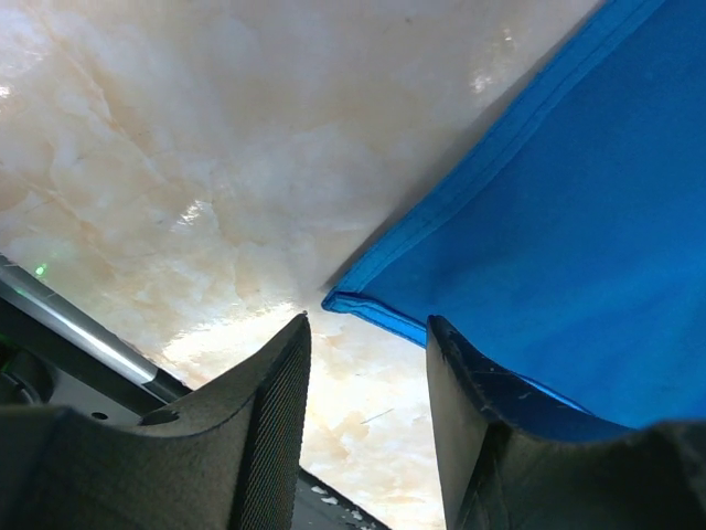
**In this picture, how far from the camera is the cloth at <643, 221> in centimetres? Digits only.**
12.4

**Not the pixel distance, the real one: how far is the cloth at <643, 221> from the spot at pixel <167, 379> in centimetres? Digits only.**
17.5

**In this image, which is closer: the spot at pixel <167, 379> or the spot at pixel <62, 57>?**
spot at pixel <62, 57>

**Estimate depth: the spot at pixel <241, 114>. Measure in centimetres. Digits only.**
10.9

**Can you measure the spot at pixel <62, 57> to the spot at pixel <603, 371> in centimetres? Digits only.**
19.0

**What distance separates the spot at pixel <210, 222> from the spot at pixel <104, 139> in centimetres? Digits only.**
3.2

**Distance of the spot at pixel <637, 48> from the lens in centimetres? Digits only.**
9.4

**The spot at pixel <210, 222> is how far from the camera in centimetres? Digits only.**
13.2

